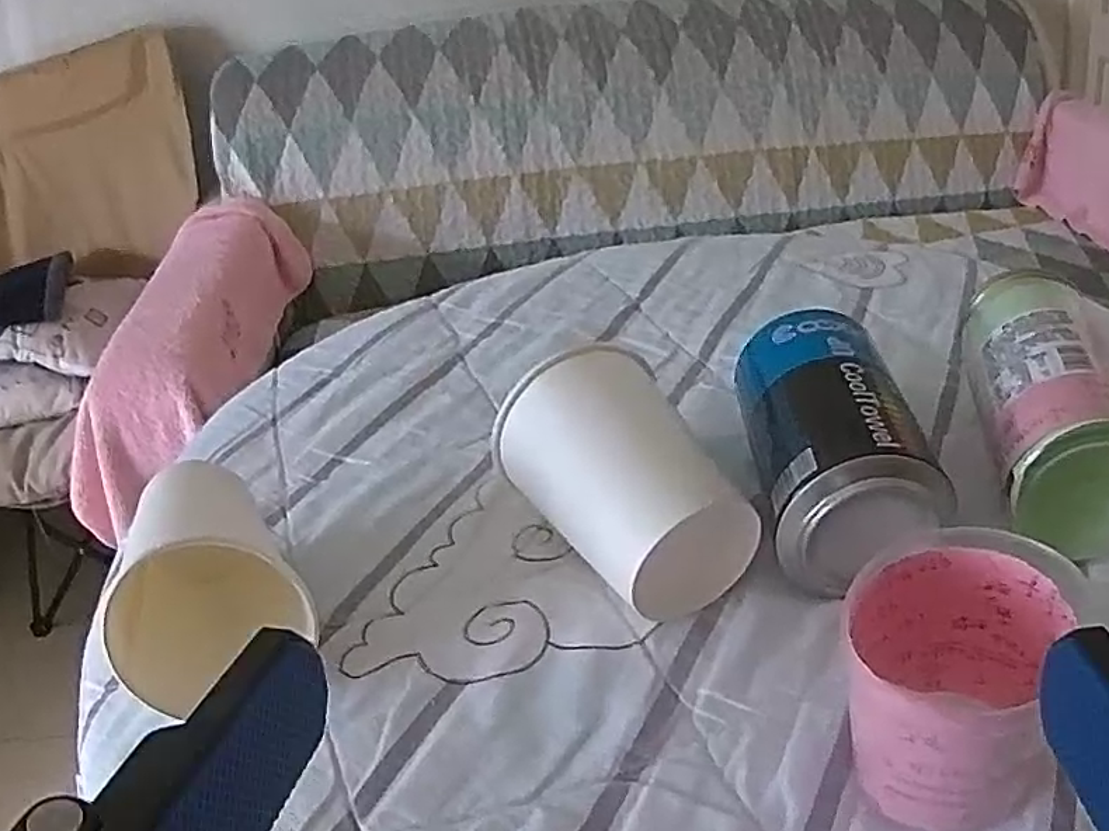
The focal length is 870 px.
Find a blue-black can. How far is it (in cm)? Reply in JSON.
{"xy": [834, 447], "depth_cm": 27.7}
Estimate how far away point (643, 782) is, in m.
0.23
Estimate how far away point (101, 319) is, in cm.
111.2
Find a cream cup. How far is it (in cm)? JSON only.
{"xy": [202, 584], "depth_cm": 23.1}
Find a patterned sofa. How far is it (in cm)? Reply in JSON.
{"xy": [642, 121], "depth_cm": 137.3}
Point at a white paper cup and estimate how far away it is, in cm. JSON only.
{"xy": [623, 476], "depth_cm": 27.6}
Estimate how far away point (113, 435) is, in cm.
76.7
